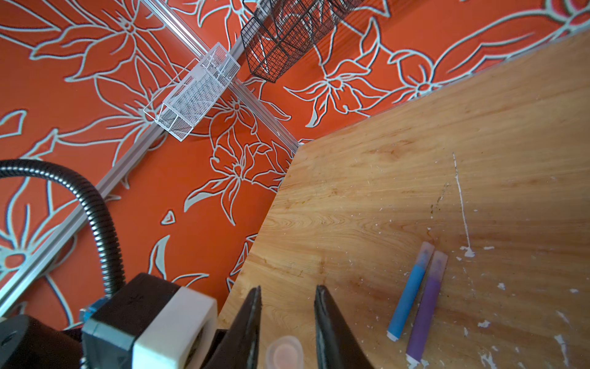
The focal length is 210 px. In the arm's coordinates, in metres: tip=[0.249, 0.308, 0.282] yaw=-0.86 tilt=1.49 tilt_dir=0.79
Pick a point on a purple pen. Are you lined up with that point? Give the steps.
Purple pen: at (422, 320)
Spot straight below the gripper: below the image
Offset right in the image ≈ -0.011 m
Offset up in the image ≈ 0.072 m
Image right, in the arm's axes = (cos(yaw), sin(yaw)) = (cos(-0.86), sin(-0.86)) = (0.652, -0.758)
Image up, in the arm's axes = (-sin(yaw), cos(yaw)) = (0.758, 0.652)
Move = offset right × image right + offset up × image up = -0.011 × (0.652, -0.758) + 0.072 × (0.758, 0.652) = (0.047, 0.055) m
New position = tip + move = (0.249, 0.308) + (0.047, 0.055) = (0.296, 0.363) m
Distance to move = √(0.047² + 0.055²) = 0.072 m
Lined up (within 0.02 m)? 0.072 ≥ 0.02, so no
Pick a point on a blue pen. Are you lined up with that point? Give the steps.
Blue pen: at (412, 286)
Spot straight below the gripper: below the image
Offset right in the image ≈ -0.003 m
Offset up in the image ≈ 0.108 m
Image right, in the arm's axes = (cos(yaw), sin(yaw)) = (cos(-0.86), sin(-0.86)) = (0.652, -0.758)
Image up, in the arm's axes = (-sin(yaw), cos(yaw)) = (0.758, 0.652)
Move = offset right × image right + offset up × image up = -0.003 × (0.652, -0.758) + 0.108 × (0.758, 0.652) = (0.080, 0.073) m
New position = tip + move = (0.249, 0.308) + (0.080, 0.073) = (0.329, 0.381) m
Distance to move = √(0.080² + 0.073²) = 0.108 m
Lined up (within 0.02 m)? 0.108 ≥ 0.02, so no
